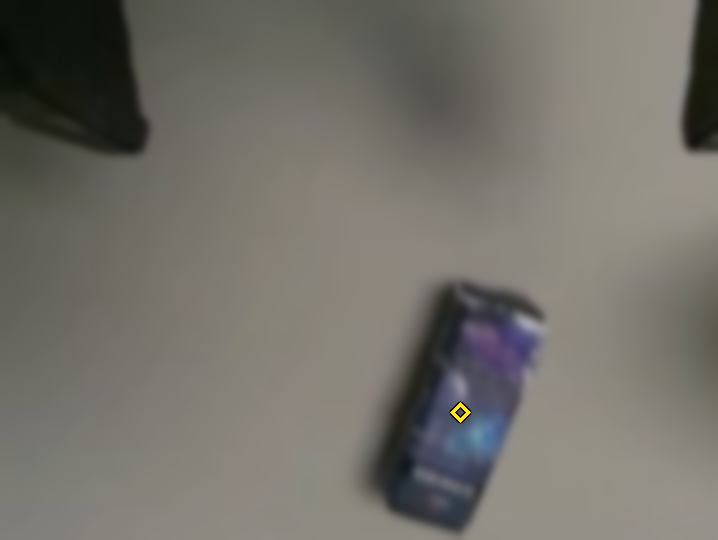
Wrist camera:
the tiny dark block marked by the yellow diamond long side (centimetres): 4.2
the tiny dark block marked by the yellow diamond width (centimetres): 1.7
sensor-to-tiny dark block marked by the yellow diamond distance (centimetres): 16.3
